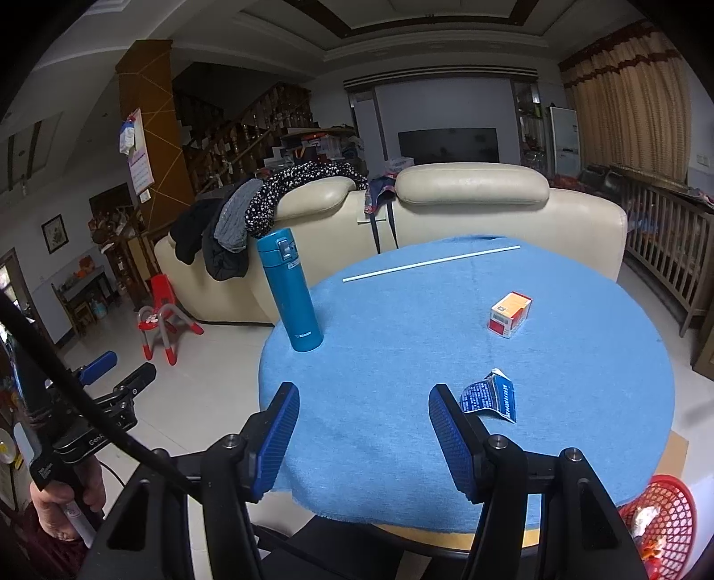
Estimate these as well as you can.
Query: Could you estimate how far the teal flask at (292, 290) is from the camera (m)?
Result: 0.447 m
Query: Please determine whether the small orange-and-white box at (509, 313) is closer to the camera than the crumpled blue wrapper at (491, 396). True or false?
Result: false
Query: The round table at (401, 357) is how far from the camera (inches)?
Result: 17.8 in
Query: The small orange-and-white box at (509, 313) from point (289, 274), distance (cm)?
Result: 37.4 cm
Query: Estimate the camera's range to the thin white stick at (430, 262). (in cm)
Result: 74.6 cm
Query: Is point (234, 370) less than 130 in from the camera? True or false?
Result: true
